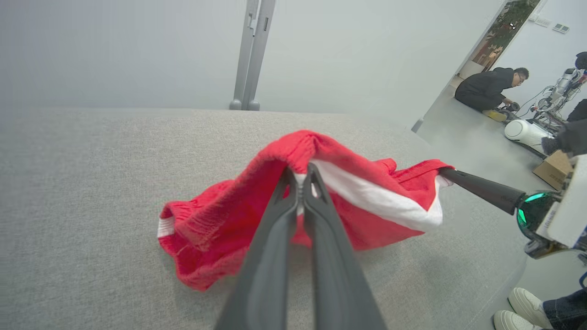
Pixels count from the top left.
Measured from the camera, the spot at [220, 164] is 32.1 cm away.
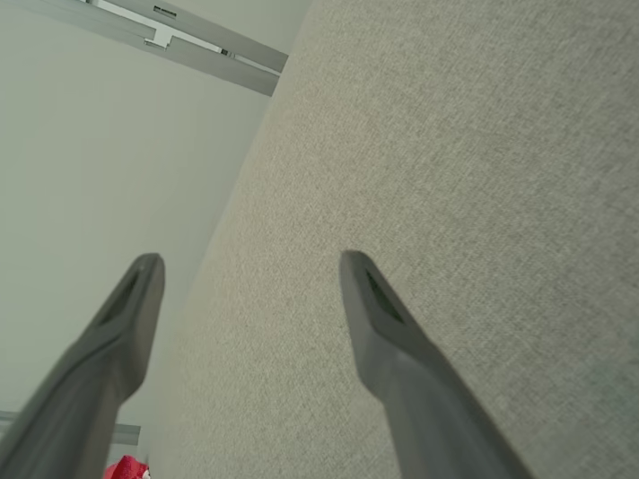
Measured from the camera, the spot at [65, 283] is 85.0 cm away.
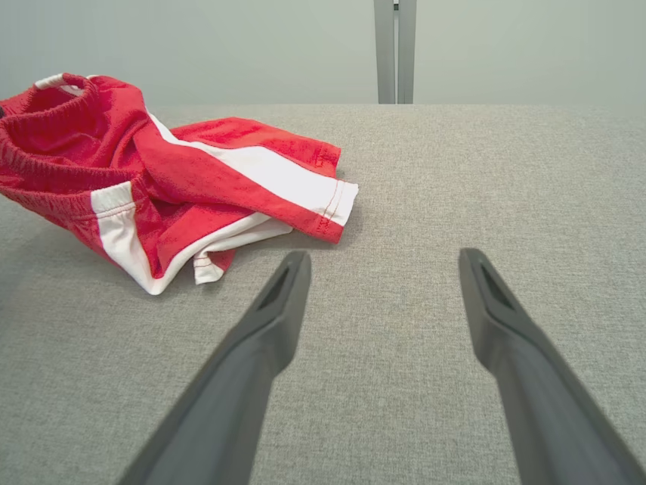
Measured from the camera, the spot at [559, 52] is 63.1 cm away.
